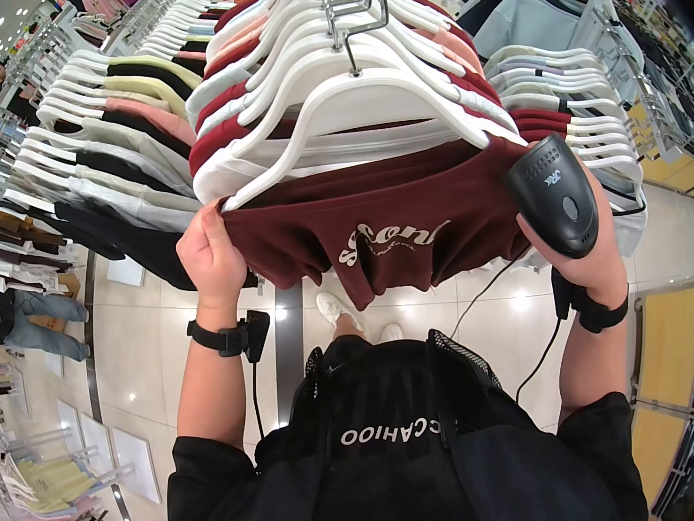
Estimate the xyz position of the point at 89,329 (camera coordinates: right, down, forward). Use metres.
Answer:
(-1.824, 0.485, 1.398)

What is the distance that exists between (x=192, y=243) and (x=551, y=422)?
20.54 inches

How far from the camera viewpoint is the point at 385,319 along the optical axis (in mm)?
1324

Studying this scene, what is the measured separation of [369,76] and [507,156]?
0.123 metres

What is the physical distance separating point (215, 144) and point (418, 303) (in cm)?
126.9

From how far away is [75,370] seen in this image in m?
1.317

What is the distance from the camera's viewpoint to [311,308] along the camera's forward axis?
139.0 cm

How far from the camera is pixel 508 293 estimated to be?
1345mm

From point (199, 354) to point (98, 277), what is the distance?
192.2cm

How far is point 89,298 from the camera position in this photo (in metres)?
1.433

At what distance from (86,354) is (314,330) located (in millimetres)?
1627

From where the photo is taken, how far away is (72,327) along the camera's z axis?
54.02 inches

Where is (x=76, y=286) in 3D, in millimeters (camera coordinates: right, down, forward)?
(-1983, 177, 1419)

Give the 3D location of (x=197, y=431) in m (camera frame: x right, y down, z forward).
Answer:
(-0.182, 0.214, 0.279)

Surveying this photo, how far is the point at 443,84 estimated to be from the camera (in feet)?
0.689

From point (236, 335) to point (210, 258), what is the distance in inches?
4.38

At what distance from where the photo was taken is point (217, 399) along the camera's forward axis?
0.302m

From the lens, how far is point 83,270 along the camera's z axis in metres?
1.473
